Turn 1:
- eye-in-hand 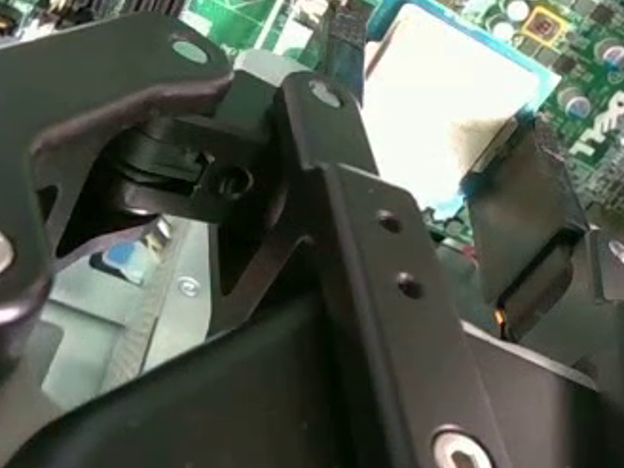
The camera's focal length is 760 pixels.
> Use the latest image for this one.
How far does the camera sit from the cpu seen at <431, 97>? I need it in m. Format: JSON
{"value_m": 0.148}
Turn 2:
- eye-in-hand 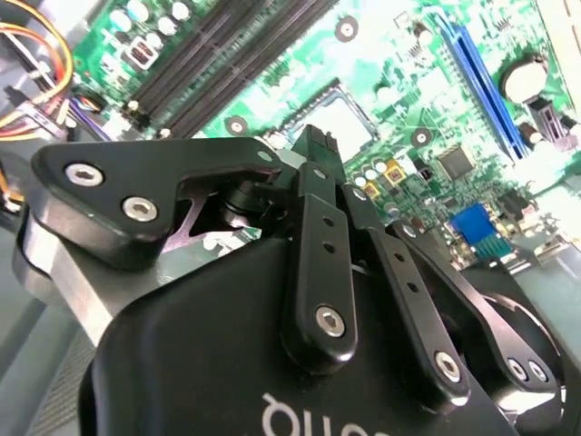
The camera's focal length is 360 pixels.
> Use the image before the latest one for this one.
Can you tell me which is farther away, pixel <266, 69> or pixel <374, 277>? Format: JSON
{"value": "pixel <266, 69>"}
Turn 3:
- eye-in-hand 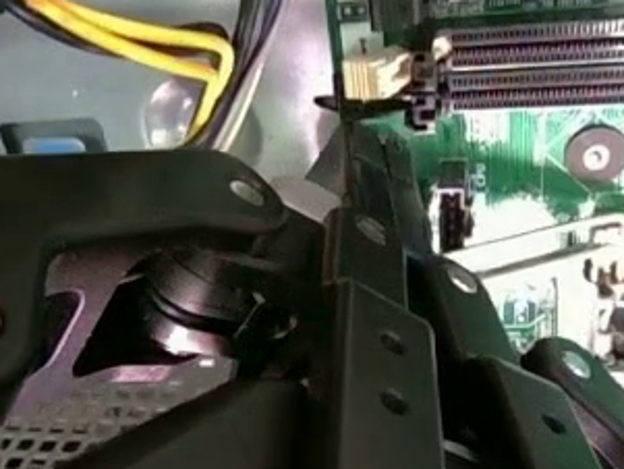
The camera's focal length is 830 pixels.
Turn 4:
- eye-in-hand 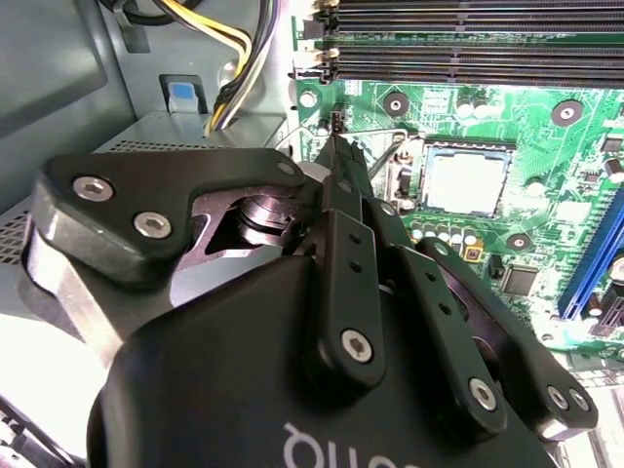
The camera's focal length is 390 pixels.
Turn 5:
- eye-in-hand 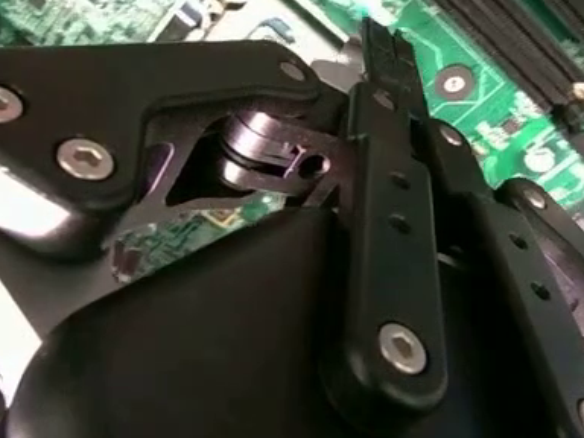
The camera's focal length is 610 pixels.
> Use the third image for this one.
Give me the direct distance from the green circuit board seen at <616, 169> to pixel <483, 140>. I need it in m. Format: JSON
{"value_m": 0.026}
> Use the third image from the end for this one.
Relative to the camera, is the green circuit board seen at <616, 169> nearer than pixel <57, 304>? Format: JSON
{"value": false}
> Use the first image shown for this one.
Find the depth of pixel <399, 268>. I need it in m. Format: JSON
{"value_m": 0.084}
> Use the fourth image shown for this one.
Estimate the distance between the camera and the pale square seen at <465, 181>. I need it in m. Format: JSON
{"value_m": 0.196}
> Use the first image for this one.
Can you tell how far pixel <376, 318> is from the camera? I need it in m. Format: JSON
{"value_m": 0.075}
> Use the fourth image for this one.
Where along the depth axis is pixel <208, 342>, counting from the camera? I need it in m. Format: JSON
{"value_m": 0.063}
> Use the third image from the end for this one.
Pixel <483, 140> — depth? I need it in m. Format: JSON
{"value_m": 0.166}
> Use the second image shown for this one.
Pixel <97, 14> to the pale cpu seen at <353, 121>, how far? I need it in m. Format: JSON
{"value_m": 0.135}
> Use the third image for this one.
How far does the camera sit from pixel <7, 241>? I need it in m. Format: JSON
{"value_m": 0.086}
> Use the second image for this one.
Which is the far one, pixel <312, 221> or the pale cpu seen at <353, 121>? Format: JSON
{"value": "pale cpu seen at <353, 121>"}
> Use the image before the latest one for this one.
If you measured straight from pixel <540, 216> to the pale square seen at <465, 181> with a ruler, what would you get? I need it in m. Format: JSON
{"value_m": 0.048}
